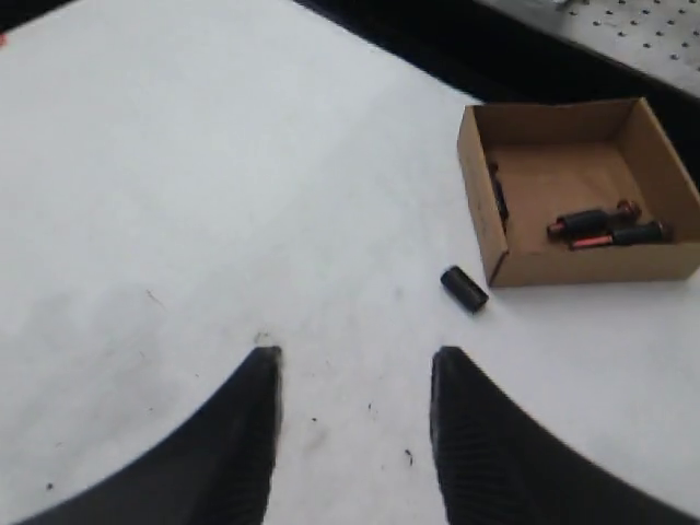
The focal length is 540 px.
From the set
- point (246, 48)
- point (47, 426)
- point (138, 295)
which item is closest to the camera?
point (47, 426)

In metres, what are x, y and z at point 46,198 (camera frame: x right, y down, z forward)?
(-0.255, -0.033, 0.443)

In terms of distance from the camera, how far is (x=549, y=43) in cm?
49.6

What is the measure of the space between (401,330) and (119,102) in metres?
0.352

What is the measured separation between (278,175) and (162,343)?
0.169 meters

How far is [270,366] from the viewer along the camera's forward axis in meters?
0.101

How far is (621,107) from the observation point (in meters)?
0.447

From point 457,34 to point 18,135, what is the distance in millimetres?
437

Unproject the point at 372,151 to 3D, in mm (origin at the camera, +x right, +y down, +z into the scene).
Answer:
(15, -77, 475)

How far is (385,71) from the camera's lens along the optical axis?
538 millimetres

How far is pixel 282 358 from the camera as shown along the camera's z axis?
14.27 inches

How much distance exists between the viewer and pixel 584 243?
0.402 metres

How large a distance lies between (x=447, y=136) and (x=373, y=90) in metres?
0.092

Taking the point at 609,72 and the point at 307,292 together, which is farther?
the point at 609,72

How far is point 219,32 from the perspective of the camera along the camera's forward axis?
0.580 m

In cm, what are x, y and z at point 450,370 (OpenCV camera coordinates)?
(1.8, 2.5, 10.2)

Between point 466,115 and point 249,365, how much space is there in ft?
1.252

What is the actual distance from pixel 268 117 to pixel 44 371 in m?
0.277

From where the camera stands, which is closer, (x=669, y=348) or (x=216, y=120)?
(x=669, y=348)

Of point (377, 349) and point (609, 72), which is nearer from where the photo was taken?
point (377, 349)

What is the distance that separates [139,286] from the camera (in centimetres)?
39.4

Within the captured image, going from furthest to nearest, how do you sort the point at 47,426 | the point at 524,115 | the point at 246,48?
the point at 246,48 > the point at 524,115 > the point at 47,426

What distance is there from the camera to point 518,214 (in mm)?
428
